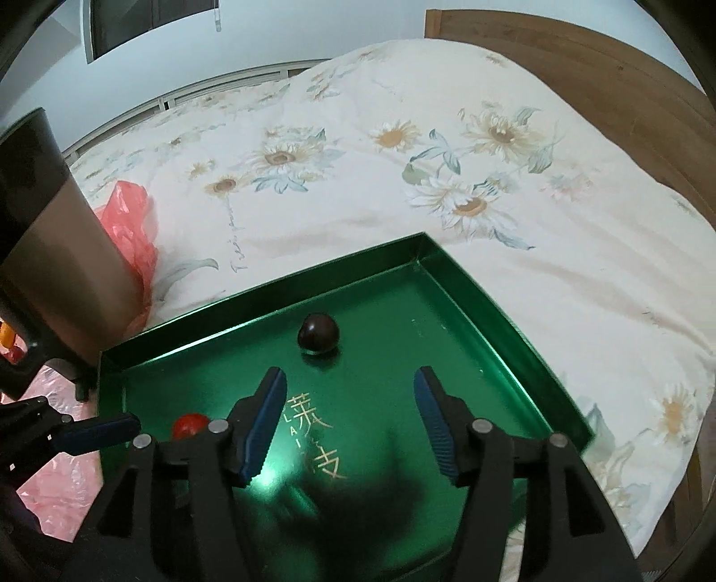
depth reading for the spot at pixel (469, 442) ... 6.9 centimeters
direct distance the spot at pixel (469, 442)–the spot at pixel (374, 66) ... 76.3 centimeters
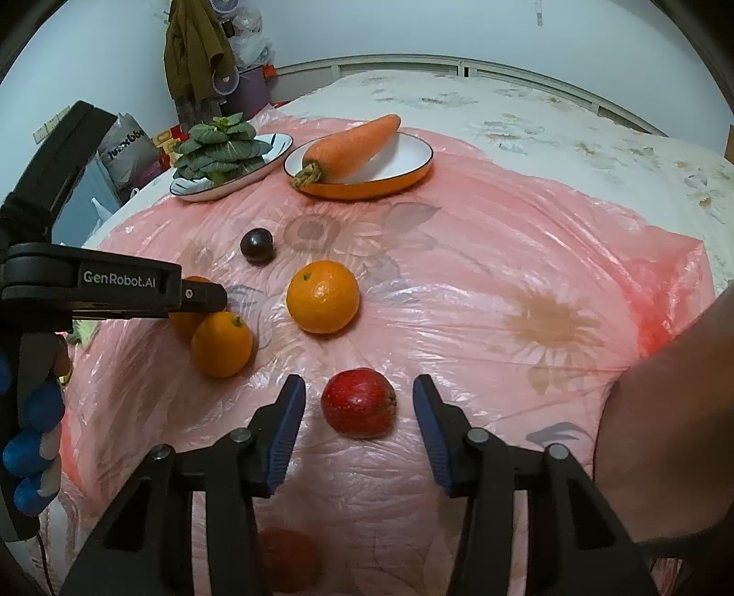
depth reading for the spot at pixel (255, 421) ... 8.6 centimeters
direct distance the spot at pixel (324, 542)–the spot at pixel (339, 504) ... 2.1 centimeters
